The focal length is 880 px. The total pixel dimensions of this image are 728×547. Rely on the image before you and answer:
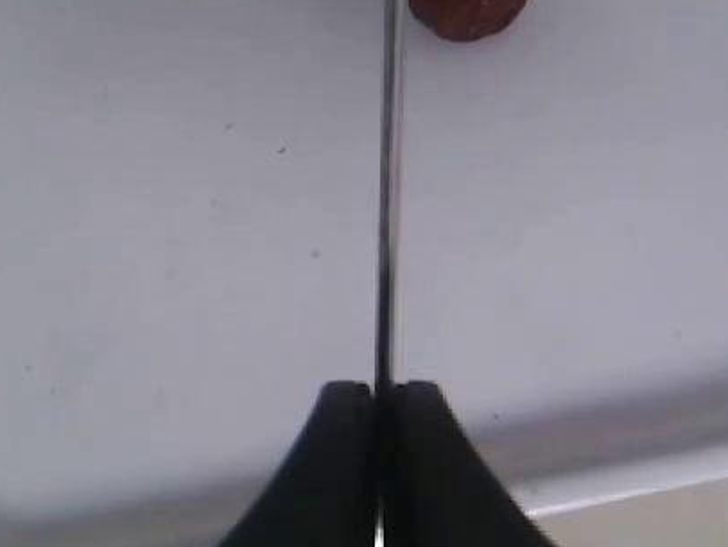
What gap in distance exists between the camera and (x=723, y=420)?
0.184 metres

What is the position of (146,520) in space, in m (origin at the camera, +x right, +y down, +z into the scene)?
(-0.047, 0.053, 0.199)

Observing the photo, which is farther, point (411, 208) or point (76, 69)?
point (76, 69)

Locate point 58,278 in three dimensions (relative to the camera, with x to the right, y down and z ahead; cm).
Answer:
(-7.3, 0.1, 21.5)

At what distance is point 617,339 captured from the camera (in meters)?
0.193

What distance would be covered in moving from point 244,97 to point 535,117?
7.2cm

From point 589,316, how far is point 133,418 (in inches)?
4.11

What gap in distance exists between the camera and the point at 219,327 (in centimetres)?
20.6

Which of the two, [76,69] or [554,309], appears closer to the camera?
[554,309]

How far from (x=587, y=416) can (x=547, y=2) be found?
0.099 metres

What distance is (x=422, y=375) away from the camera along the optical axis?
19.7 cm

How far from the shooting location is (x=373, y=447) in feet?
0.333

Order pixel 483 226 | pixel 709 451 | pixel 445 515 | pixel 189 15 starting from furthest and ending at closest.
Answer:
pixel 189 15 > pixel 483 226 > pixel 709 451 > pixel 445 515

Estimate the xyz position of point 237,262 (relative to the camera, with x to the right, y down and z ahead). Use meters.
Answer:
(-0.030, -0.003, 0.209)

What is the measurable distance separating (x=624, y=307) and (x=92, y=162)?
132mm

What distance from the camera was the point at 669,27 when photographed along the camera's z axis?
0.677ft

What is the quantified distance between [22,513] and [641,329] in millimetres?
142

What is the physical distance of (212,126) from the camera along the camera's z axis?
218 millimetres

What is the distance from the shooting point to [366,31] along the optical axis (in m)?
0.218

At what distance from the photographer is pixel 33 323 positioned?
0.213 meters

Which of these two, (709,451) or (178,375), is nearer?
(709,451)

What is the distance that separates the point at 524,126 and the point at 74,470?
0.129 m

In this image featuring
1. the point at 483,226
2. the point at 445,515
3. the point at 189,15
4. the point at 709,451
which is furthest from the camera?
the point at 189,15
